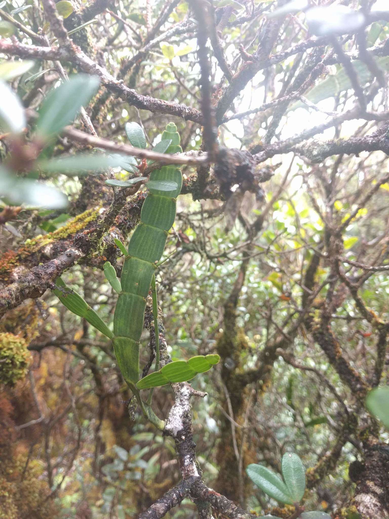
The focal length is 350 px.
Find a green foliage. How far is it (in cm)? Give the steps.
Pixel: (179, 371)
Opposite edges: (136, 385), (219, 357)
Size in pixels = √((219 - 136)² + (385 - 357)²) = 88 px
True size ≈ 6.4 cm
Depth = focal length × true size / size in pixels = 350 × 6.4 / 88 = 25.5 cm
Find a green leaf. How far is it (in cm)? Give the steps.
Pixel: (80, 163)
Opposite edges: (38, 166), (122, 159)
Size in pixels = √((122 - 38)² + (166 - 159)²) = 84 px
True size ≈ 4.3 cm
Depth = focal length × true size / size in pixels = 350 × 4.3 / 84 = 17.9 cm
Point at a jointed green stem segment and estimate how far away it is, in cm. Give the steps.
Pixel: (140, 286)
Opposite edges: (144, 415), (167, 124)
Size in pixels = √((167 - 144)² + (415 - 124)²) = 292 px
True size ≈ 23.5 cm
Depth = focal length × true size / size in pixels = 350 × 23.5 / 292 = 28.2 cm
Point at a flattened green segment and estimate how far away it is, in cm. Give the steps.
Pixel: (81, 308)
Opposite edges: (55, 283), (112, 337)
Size in pixels = √((112 - 55)² + (337 - 283)²) = 79 px
True size ≈ 6.4 cm
Depth = focal length × true size / size in pixels = 350 × 6.4 / 79 = 28.4 cm
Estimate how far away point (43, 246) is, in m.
0.347
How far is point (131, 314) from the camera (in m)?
0.287
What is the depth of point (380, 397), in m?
0.197
